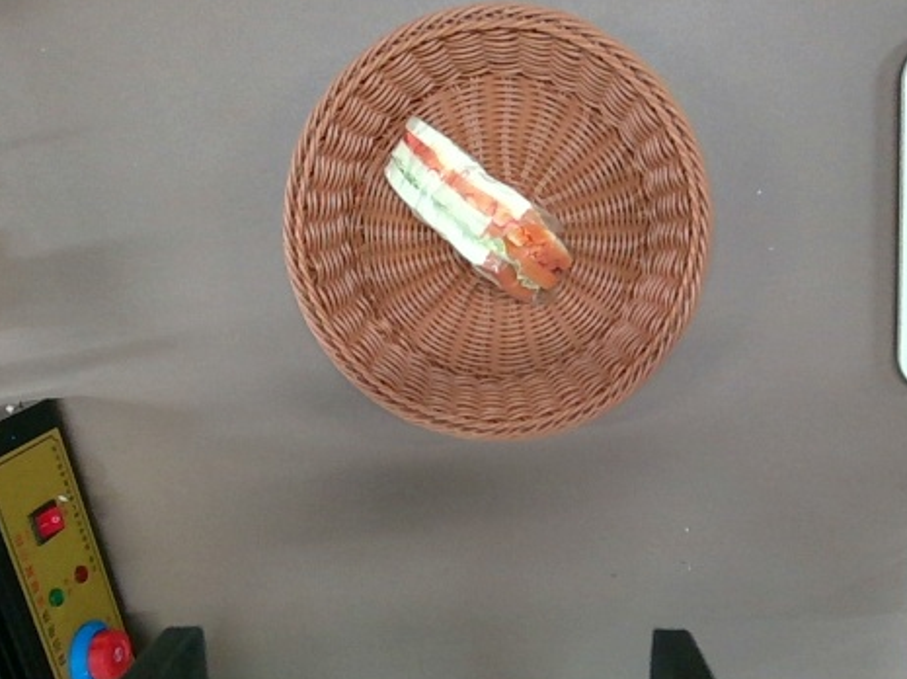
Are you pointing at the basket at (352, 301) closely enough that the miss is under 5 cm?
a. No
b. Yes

a

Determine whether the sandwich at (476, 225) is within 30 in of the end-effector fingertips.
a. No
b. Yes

b

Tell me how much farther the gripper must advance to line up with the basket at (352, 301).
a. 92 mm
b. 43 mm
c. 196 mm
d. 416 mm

d

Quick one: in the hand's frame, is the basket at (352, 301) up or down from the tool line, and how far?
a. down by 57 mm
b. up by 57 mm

b

